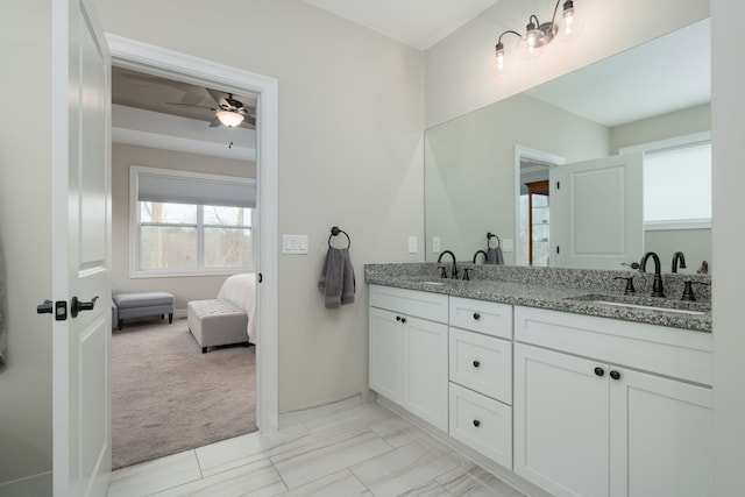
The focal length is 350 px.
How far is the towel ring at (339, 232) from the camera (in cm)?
231.6
